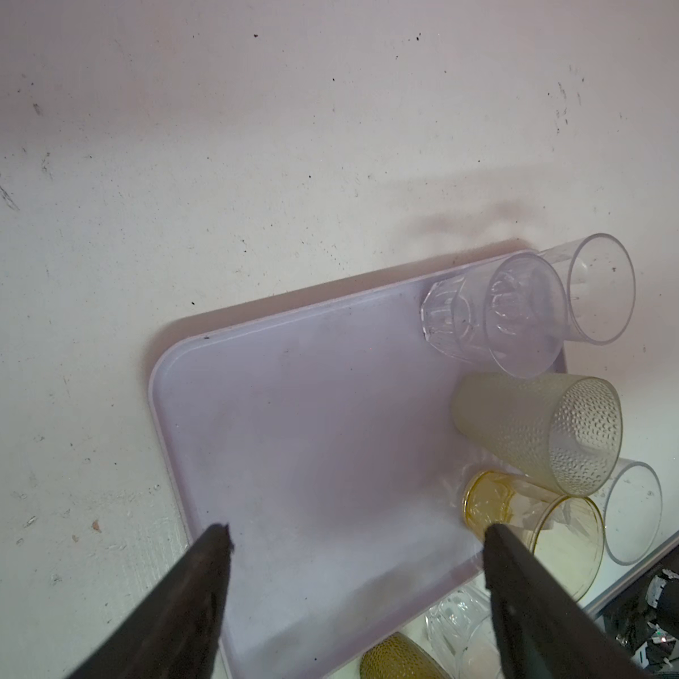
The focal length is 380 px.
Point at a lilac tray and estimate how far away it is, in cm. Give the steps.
Pixel: (310, 440)
Edges: (303, 308), (392, 629)
Size in the image = √((392 − 303)² + (629 − 308)²) = 333 px
Physical size ≈ 27.1 cm
Depth = focal length × physical size ÷ size in the image = 380 × 27.1 ÷ 333 = 30.9 cm
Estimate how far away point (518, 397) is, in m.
0.28
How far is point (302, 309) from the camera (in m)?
0.29
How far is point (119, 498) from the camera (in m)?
0.25
